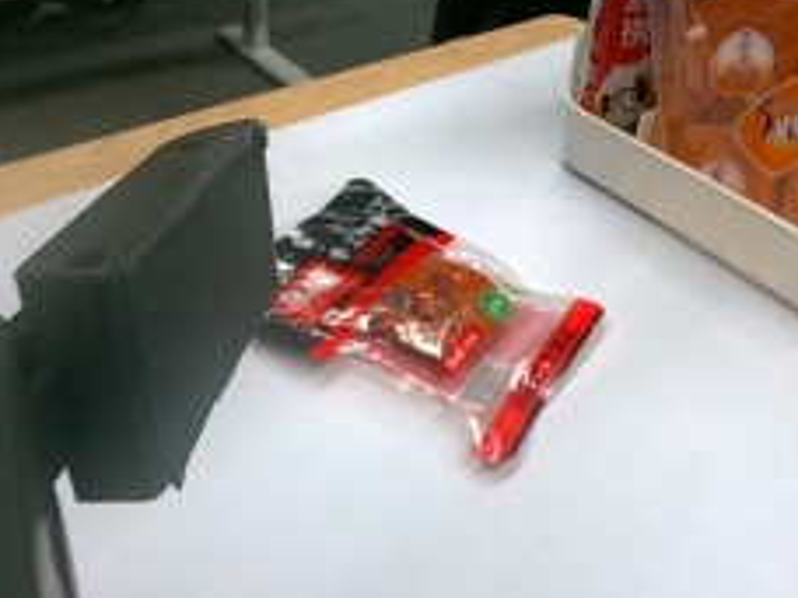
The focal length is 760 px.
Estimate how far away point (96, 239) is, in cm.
7.1
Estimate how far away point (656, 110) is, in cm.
45.4
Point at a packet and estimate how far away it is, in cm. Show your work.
Pixel: (397, 295)
Endpoints: (285, 236), (553, 389)
Size in pixels = sqrt((553 - 285)**2 + (389 - 236)**2) = 309 px
Real size ~ 15.4 cm
Distance = focal length * real size / size in pixels = 760 * 15.4 / 309 = 37.9 cm
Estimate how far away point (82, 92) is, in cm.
172.6
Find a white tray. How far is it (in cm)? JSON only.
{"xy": [771, 250], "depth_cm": 40.5}
